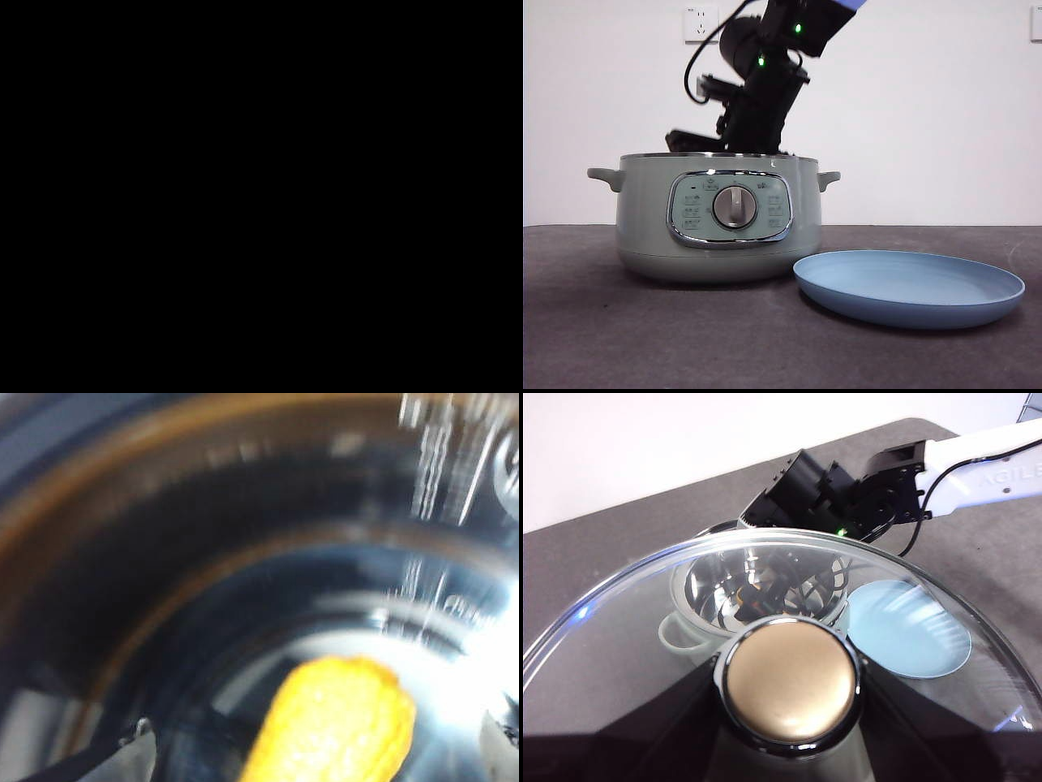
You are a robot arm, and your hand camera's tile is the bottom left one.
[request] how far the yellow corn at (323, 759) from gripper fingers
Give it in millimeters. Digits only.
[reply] 15
